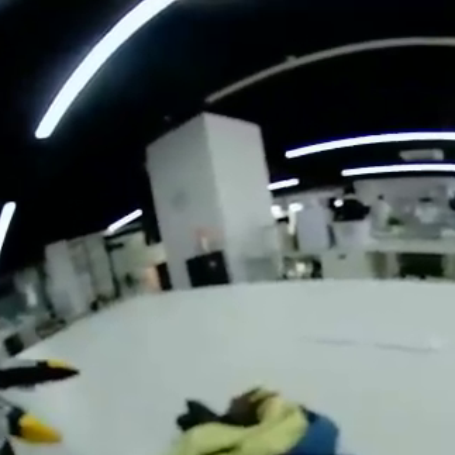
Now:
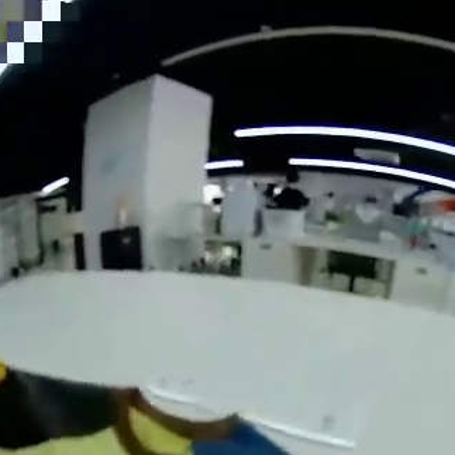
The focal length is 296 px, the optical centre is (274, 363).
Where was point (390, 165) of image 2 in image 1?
[435, 162]
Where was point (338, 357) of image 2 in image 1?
[416, 316]
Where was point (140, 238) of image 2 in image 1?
[224, 262]
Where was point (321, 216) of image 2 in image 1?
[385, 221]
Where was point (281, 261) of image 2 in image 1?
[357, 269]
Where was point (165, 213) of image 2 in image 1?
[243, 236]
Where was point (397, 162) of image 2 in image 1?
[441, 158]
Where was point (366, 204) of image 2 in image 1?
[424, 204]
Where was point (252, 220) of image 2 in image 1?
[325, 234]
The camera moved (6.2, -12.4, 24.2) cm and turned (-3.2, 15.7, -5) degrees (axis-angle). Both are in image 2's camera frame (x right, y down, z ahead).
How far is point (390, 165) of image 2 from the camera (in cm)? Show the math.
Same point in image 1: (435, 162)
Lens distortion: too large to triangulate
Depth by eye ≈ 477.4 cm
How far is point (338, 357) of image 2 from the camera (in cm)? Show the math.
Same point in image 1: (416, 316)
Lens distortion: too large to triangulate
Depth by eye ≈ 50.1 cm
